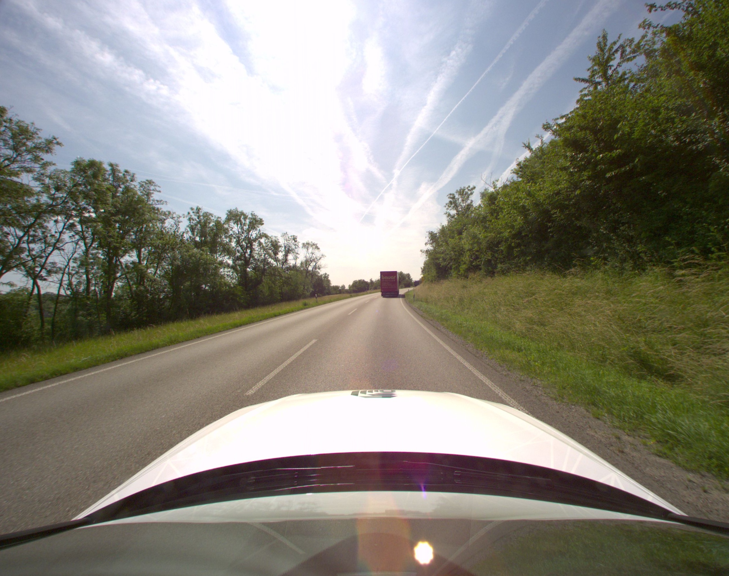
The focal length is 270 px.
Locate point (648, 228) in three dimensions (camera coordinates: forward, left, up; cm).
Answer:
(725, -742, 153)

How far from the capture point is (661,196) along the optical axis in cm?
725

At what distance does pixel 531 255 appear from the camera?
1279cm

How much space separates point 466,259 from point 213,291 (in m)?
37.7

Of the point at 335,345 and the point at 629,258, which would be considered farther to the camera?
the point at 629,258

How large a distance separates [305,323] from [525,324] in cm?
864

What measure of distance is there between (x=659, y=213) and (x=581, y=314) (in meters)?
3.54

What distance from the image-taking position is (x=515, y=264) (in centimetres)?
1450

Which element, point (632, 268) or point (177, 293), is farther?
point (177, 293)

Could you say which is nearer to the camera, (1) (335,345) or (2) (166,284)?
(1) (335,345)

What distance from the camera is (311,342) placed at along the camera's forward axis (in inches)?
305

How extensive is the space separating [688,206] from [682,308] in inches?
130

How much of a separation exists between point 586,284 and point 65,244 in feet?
103

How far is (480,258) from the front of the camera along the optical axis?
19829mm

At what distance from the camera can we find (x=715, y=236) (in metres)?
5.63

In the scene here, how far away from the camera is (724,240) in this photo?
5605mm

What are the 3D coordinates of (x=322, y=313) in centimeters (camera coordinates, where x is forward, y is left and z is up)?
(1699, 293, -166)

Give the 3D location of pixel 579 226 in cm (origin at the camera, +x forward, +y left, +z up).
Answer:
(1000, -768, 215)

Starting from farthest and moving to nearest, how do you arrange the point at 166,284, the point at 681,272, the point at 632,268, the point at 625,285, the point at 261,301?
the point at 261,301 > the point at 166,284 > the point at 632,268 > the point at 625,285 > the point at 681,272

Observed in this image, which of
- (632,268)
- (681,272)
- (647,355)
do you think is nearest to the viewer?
(647,355)

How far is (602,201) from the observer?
29.8 ft

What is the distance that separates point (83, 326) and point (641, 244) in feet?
119

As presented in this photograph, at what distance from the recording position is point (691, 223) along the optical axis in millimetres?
6192
